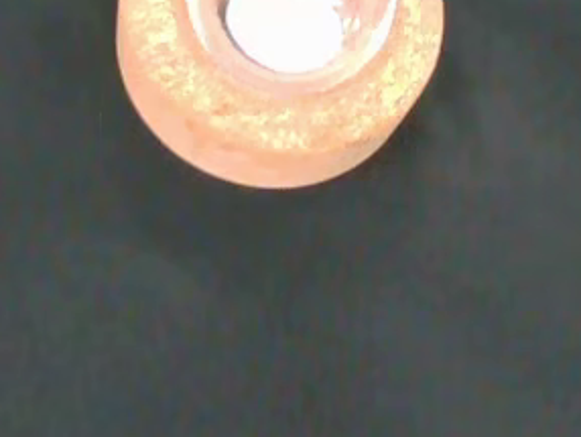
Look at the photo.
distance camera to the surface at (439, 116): 32.9cm.
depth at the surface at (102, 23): 31.8cm.
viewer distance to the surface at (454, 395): 31.1cm.
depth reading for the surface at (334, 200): 31.8cm.
